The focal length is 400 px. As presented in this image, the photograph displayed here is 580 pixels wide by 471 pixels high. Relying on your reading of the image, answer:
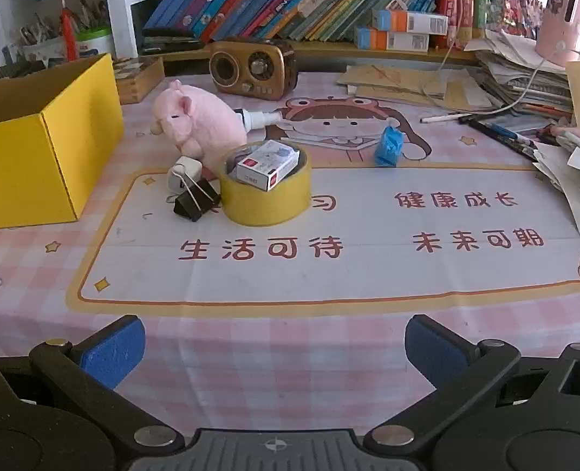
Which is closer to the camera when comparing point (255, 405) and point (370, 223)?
point (255, 405)

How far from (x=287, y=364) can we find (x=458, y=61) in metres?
0.69

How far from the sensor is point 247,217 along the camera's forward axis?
0.35 meters

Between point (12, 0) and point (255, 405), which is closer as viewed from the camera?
point (255, 405)

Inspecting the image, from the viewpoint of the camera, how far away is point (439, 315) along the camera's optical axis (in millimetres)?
273

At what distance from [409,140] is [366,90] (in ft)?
0.56

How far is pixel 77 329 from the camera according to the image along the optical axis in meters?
0.27

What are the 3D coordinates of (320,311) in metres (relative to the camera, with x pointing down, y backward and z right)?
(0.053, -0.280, 0.022)

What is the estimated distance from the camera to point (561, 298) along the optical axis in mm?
277

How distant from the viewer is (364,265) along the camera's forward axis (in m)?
0.32

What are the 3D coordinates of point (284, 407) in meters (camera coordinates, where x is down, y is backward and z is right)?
(0.131, -0.289, -0.003)

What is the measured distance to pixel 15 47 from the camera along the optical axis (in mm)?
785

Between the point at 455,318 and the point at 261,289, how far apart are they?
0.14 m

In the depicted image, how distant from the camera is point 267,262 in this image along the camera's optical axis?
0.32 meters

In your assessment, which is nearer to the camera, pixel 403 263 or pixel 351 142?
pixel 403 263

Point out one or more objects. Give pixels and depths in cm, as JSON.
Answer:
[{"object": "pink cylindrical holder", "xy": [563, 20], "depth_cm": 48.9}, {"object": "pink checked tablecloth", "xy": [17, 323], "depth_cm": 27.0}, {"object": "brown retro radio", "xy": [253, 70], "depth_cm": 56.4}]

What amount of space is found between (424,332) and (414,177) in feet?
1.08

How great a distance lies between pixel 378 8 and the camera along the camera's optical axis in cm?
70.3
